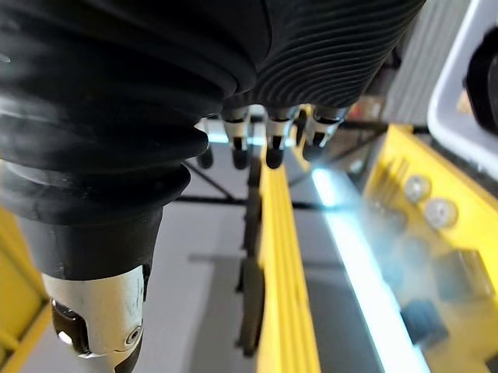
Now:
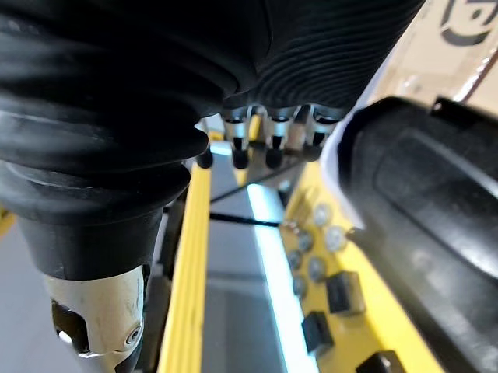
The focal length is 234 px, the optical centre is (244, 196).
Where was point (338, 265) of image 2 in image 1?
[446, 244]
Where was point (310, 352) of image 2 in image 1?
[414, 344]
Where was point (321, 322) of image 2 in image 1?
[428, 311]
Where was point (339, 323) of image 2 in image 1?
[454, 311]
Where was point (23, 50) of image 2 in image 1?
on the gripper
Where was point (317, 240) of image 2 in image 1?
[411, 218]
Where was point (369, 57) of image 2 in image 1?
on the gripper
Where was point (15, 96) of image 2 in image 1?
on the gripper
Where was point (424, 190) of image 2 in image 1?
out of view
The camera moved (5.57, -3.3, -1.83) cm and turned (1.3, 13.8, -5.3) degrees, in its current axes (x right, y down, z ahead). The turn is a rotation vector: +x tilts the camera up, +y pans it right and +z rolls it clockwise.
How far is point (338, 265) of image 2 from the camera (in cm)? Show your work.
Same point in image 1: (446, 244)
Lens distortion: small
Without the rotation = (446, 244) rotated by (-1.3, -13.8, 5.3) degrees = (360, 255)
Shift in x = 360 − 338 = 22 px
Pixels from centre = 360 − 244 = 116 px
Depth = (focal length × move right − pixels from centre × move ahead) / shift = (234 × 5.57 − 116 × (-1.83)) / 22 = (1303.38 − (-212.28)) / 22 = 1515.66 / 22 = 68.9 cm
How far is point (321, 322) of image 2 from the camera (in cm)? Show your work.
Same point in image 1: (428, 311)
Lens distortion: small
Without the rotation = (428, 311) rotated by (-1.3, -13.8, 5.3) degrees = (342, 314)
Shift in x = 342 − 321 = 21 px
Pixels from centre = 342 − 244 = 98 px
Depth = (focal length × move right − pixels from centre × move ahead) / shift = (234 × 5.57 − 98 × (-1.83)) / 21 = (1303.38 − (-179.34)) / 21 = 1482.72 / 21 = 70.6 cm
